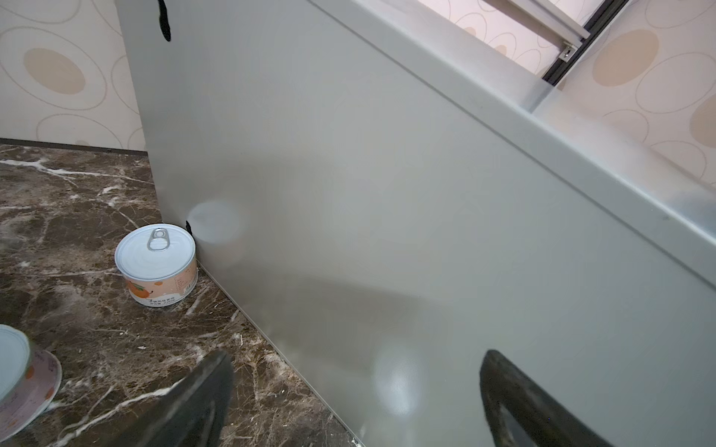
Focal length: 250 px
Q1. How far is pixel (x=337, y=206) located from the orange label at pixel (x=163, y=288)? Answer in a sentence.
A1. As the crow flies, pixel (x=337, y=206) to the orange label at pixel (x=163, y=288) is 26.0 centimeters.

Q2. Tell me the distance between the camera and the orange label at pixel (x=163, y=288). Answer in a sentence.
A2. The range from the camera to the orange label at pixel (x=163, y=288) is 29.1 centimeters.

Q3. distance pixel (x=272, y=20) and pixel (x=357, y=256)
Answer in a sentence.
A3. The direct distance between pixel (x=272, y=20) and pixel (x=357, y=256) works out to 13.3 centimeters.

Q4. Could you estimate how far pixel (x=357, y=256) is from the camera? Answer in a sentence.
A4. The z-distance from the camera to pixel (x=357, y=256) is 16.8 centimeters.

